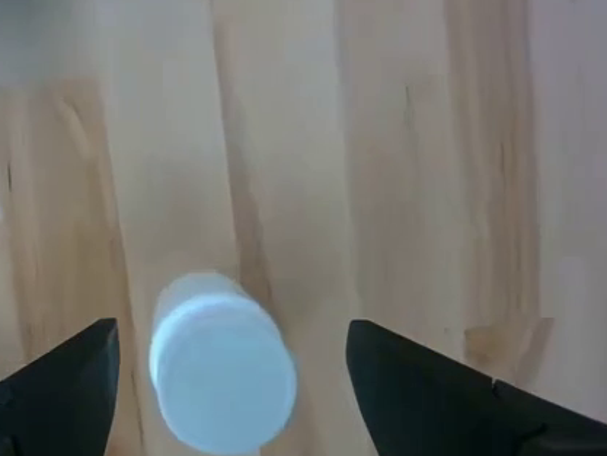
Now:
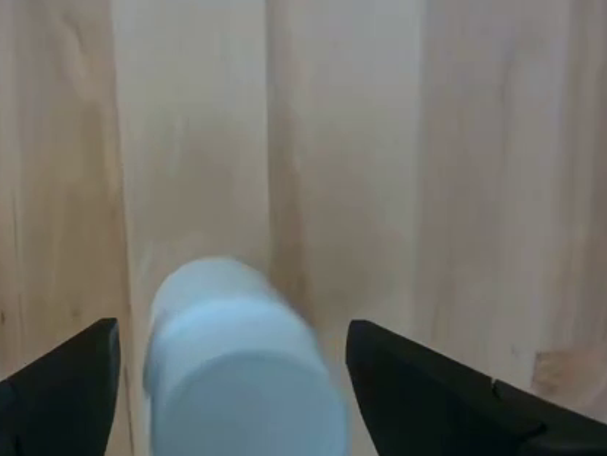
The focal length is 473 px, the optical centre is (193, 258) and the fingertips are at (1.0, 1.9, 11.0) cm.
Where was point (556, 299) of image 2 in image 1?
[474, 284]
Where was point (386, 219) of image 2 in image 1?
[329, 230]
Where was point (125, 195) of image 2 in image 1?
[121, 229]
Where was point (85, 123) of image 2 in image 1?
[87, 176]
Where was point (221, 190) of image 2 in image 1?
[196, 218]
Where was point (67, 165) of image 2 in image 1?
[74, 209]
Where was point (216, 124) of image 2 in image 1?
[187, 167]
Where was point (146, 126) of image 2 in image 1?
[133, 173]
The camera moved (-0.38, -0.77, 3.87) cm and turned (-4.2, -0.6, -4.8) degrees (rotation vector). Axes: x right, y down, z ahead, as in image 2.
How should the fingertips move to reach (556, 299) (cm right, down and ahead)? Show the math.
Same point in image 1: (474, 284)
Lens distortion: small
Without the rotation = (474, 284) rotated by (4.2, 0.6, 4.8) degrees = (478, 273)
Parallax in x = 478 - 556 = -78 px
Pixels from centre = 478 - 193 = 285 px
Depth = (focal length × move right - pixels from centre × move ahead) / parallax = (473 × (-0.38) - 285 × 3.87) / (-78) = (-179.74 - 1102.95) / (-78) = -1282.69 / (-78) = 16.4 cm
Right of the camera ≈ 12.8 cm
Down from the camera ≈ 1.4 cm
Offset = (right, down, depth) - fingertips = (12.8, 1.4, 16.4) - (1.0, 1.9, 11.0) = (11.8, -0.5, 5.4) cm
Would closing now pinch that exact spot? no
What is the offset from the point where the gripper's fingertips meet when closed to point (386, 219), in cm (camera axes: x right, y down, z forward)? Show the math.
Same point in image 1: (329, 230)
Lens distortion: small
Without the rotation = (329, 230) rotated by (4.2, 0.6, 4.8) degrees = (339, 207)
Parallax in x = 339 - 386 = -47 px
Pixels from centre = 339 - 193 = 146 px
Depth = (focal length × move right - pixels from centre × move ahead) / parallax = (473 × (-0.38) - 146 × 3.87) / (-47) = (-179.74 - 565.02) / (-47) = -744.76 / (-47) = 15.8 cm
Right of the camera = (x - centre x) × depth / focal length = (386 - 193) × 15.8 / 473 = 6.4 cm
Down from the camera = (y - centre y) × depth / focal length = (219 - 258) × 15.8 / 473 = -1.3 cm
Offset = (right, down, depth) - fingertips = (6.4, -1.3, 15.8) - (1.0, 1.9, 11.0) = (5.4, -3.2, 4.8) cm
Would closing now pinch that exact spot? no
